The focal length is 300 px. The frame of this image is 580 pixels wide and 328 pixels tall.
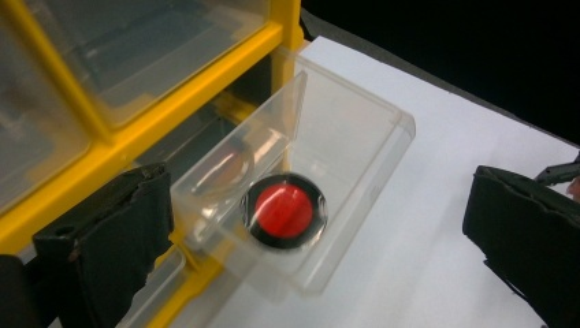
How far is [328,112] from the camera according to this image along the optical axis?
0.21 m

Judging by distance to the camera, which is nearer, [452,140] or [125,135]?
[125,135]

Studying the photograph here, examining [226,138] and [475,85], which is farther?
[475,85]

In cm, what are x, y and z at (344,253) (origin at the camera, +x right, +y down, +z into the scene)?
(2.3, 3.9, 12.9)

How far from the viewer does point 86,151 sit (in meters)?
0.12

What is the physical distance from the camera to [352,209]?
0.13 meters

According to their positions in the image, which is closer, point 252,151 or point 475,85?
point 252,151

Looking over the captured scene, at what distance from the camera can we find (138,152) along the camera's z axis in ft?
0.44

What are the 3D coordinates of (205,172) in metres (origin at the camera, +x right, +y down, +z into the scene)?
(-0.044, 0.004, 0.154)

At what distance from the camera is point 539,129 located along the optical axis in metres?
1.15

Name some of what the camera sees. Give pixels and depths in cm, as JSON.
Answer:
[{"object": "red disc", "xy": [285, 209], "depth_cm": 21.2}]

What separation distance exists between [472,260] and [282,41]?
310 mm

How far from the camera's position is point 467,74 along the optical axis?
1.18 m

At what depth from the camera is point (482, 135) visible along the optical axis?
1.413ft

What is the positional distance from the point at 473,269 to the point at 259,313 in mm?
235

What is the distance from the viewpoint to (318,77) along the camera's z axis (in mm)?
191

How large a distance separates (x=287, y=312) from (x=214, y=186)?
7.11 inches

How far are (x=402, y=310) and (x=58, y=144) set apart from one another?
31.2 centimetres
